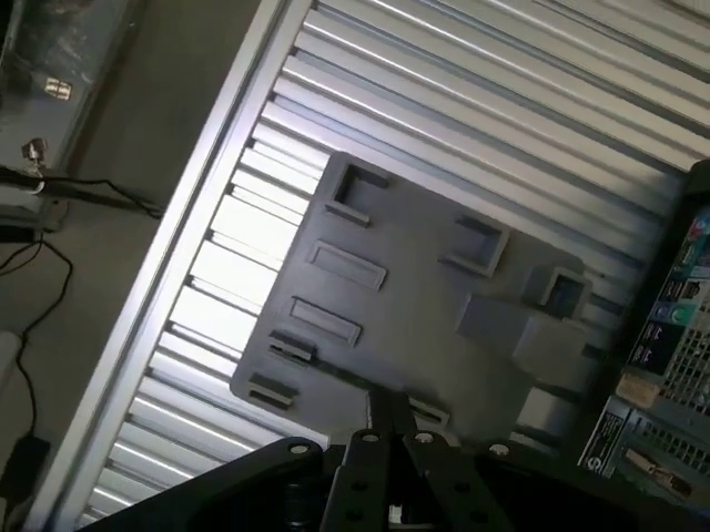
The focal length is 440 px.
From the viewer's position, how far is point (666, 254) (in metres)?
0.329

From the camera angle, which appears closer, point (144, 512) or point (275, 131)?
point (144, 512)

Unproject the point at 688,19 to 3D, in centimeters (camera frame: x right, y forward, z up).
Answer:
(26.5, 34.4, 20.0)

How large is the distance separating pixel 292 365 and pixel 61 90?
43.99 inches

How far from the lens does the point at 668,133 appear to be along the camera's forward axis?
34.5cm

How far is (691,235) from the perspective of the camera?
322 millimetres

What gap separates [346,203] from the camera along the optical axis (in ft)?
1.106

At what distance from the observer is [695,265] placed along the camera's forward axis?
307 mm

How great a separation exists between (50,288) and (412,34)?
1.287 meters

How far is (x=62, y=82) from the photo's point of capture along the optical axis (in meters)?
1.054

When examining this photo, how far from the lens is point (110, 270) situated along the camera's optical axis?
4.002 ft

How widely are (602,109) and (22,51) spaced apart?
1.247 m

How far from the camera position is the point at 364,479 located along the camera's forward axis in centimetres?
8.7

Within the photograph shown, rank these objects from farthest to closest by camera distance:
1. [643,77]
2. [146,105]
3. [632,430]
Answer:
[146,105] → [643,77] → [632,430]

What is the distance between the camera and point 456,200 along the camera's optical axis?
0.343m

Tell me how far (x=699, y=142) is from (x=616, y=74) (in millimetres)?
86

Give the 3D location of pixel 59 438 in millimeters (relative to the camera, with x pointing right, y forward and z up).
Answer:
(-836, 1223, -475)

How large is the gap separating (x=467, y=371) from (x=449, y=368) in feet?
0.047

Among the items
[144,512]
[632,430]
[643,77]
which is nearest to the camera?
[144,512]

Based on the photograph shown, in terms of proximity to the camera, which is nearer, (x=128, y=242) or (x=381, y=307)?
(x=381, y=307)

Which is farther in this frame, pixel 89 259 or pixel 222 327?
pixel 89 259

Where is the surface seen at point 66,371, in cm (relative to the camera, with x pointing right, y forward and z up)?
(-81.6, 122.3, -28.6)

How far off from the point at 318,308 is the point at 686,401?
0.806 ft
